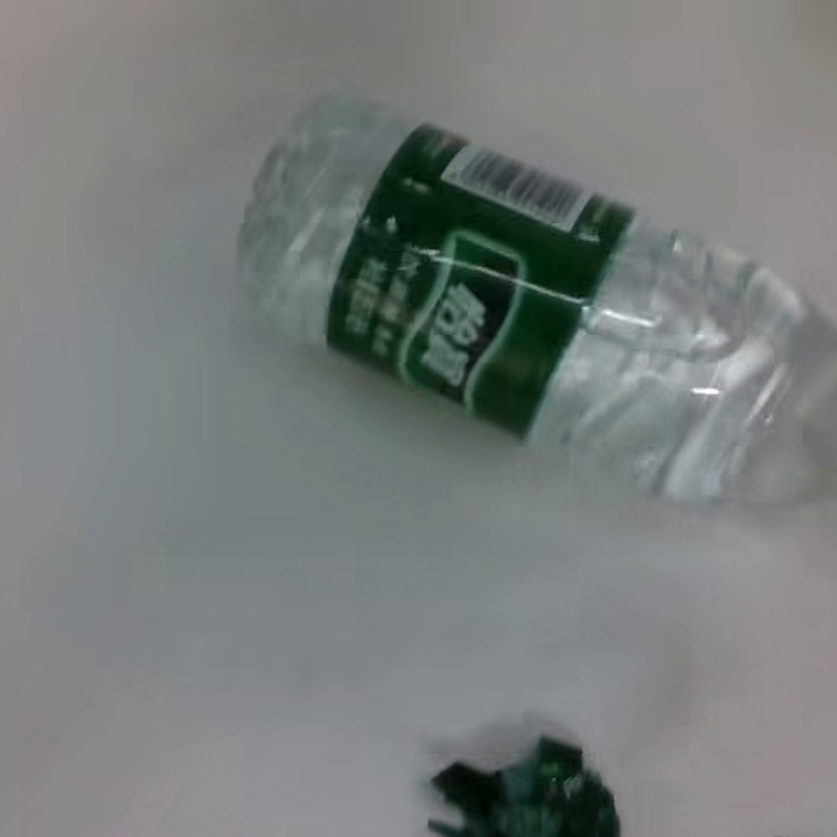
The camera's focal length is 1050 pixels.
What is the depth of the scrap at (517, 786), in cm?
24.4
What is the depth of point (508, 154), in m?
0.30
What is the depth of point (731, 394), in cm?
22.9
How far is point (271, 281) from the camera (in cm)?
24.9
